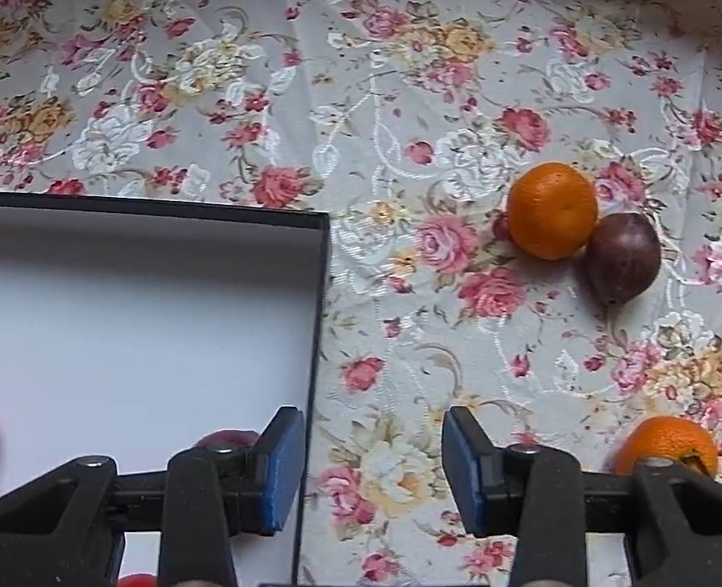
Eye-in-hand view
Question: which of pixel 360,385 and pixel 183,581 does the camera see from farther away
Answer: pixel 360,385

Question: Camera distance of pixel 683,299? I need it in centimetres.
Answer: 24.7 centimeters

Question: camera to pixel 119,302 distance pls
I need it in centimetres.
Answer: 24.3 centimeters

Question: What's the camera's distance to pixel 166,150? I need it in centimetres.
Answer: 27.2 centimeters

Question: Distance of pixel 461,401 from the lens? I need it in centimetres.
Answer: 23.5 centimeters

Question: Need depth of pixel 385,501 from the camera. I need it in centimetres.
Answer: 22.3 centimeters

